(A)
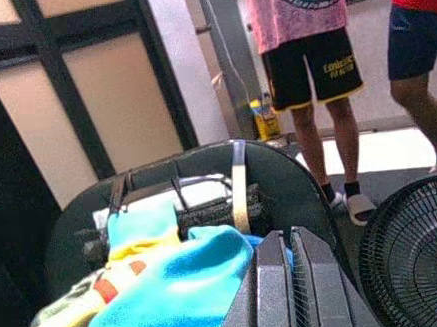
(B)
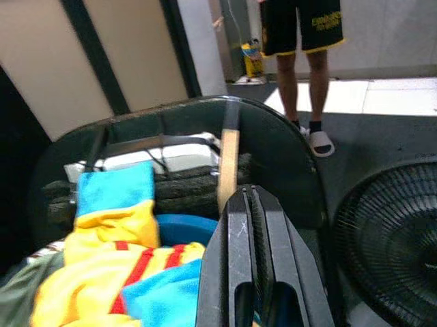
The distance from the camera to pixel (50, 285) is 202 millimetres.
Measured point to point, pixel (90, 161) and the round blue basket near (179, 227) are 153 millimetres apart.
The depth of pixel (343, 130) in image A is 1592 millimetres.
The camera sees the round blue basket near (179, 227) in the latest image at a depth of 269 millimetres.
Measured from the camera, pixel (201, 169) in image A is 585 millimetres away.
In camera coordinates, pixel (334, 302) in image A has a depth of 78 millimetres.
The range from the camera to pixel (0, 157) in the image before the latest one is 624 millimetres.
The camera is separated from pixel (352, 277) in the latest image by 458 millimetres.
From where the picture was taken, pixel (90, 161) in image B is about 339 millimetres away.
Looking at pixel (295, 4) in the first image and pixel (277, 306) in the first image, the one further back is pixel (295, 4) in the first image.
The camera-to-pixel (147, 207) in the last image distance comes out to 283 millimetres.
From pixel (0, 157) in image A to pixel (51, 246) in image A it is 155 millimetres.
